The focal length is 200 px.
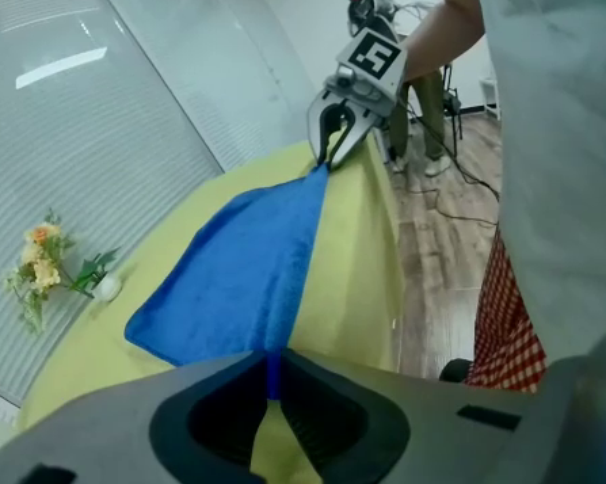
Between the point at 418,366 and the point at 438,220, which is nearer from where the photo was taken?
the point at 418,366

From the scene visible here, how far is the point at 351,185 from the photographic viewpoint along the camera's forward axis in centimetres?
25.1

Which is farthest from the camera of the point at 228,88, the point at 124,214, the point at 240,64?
the point at 240,64

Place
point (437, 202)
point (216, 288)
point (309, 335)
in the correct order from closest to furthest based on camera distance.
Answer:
point (309, 335) < point (216, 288) < point (437, 202)

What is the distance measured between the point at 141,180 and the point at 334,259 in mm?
682

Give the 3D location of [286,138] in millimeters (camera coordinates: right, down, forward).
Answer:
(-103, -766, 1433)

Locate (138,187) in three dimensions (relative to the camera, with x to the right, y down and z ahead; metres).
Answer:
(-0.516, -0.181, 0.516)

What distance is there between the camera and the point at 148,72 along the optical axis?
514mm

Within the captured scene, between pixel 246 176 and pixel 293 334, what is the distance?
1.490 feet

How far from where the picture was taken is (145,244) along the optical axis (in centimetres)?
45.0

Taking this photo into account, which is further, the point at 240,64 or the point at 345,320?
the point at 240,64

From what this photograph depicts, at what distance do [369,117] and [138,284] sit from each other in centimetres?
45.8

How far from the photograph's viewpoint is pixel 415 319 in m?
0.820

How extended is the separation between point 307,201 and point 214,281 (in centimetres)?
12.9

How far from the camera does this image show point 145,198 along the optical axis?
0.537 metres

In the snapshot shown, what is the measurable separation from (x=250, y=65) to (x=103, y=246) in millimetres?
1430

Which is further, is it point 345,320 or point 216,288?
point 216,288

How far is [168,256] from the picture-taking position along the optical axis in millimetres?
316

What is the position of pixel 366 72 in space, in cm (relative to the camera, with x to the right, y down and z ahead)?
(8.9, -21.5, 22.1)

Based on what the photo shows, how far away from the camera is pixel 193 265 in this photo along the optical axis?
23.0cm

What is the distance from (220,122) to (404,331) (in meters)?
1.244

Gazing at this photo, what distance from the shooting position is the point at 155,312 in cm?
17.2

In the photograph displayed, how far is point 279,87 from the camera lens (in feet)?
4.757
